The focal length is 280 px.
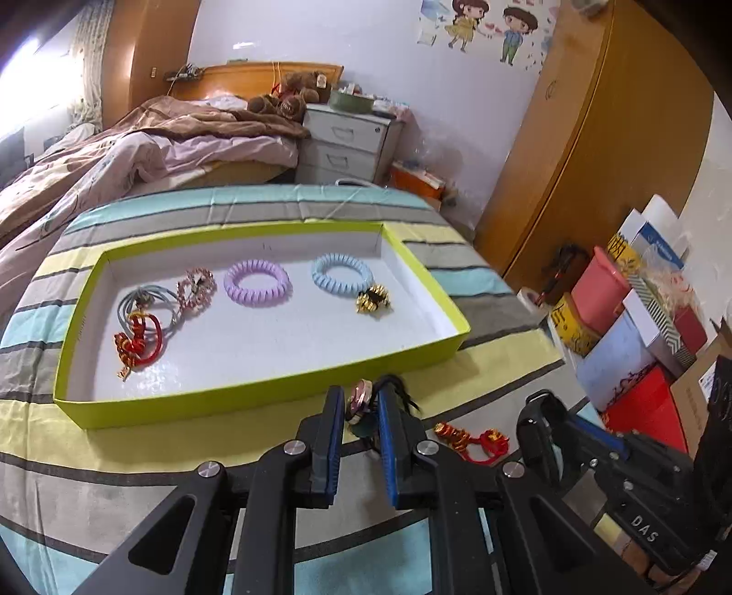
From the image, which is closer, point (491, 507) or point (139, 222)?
point (491, 507)

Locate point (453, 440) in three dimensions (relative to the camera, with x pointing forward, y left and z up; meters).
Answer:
(0.160, -0.057, -0.076)

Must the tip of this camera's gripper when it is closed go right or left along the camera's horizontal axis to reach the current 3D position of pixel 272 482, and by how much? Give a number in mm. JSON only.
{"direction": "left", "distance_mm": 24}

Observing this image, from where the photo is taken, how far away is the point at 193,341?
16.7 cm

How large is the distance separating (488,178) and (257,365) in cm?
168.2

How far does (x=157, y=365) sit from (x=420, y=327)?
0.658 ft

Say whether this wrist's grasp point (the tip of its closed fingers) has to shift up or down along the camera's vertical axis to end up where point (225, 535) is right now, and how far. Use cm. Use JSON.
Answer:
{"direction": "down", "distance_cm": 2.3}

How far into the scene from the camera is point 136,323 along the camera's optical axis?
14.5 cm

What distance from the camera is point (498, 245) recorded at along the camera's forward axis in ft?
3.353

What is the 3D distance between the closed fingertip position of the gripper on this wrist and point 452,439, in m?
0.076

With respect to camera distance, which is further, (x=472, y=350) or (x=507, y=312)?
(x=507, y=312)

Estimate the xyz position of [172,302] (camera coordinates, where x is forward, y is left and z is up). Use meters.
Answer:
(0.182, 0.147, 0.014)

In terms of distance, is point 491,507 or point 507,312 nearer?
point 491,507

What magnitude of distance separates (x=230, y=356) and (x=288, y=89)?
152.9 centimetres

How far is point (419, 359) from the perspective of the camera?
0.184 meters

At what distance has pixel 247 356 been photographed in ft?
0.561

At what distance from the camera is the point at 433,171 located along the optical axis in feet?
4.711

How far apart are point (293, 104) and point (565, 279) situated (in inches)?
51.70

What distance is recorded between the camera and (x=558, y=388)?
21.8 cm

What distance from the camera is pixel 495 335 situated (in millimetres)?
246

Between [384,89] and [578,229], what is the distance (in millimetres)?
1270

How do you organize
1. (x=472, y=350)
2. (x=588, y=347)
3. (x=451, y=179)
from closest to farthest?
(x=472, y=350) < (x=588, y=347) < (x=451, y=179)

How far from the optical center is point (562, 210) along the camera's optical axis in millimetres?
686

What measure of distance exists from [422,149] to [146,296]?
1571mm

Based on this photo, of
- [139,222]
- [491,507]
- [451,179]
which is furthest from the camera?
[451,179]

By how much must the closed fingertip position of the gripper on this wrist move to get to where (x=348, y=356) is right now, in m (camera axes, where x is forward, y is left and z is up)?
(0.062, 0.010, 0.010)

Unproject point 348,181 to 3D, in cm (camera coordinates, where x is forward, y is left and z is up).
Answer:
(113.8, 6.5, 61.8)
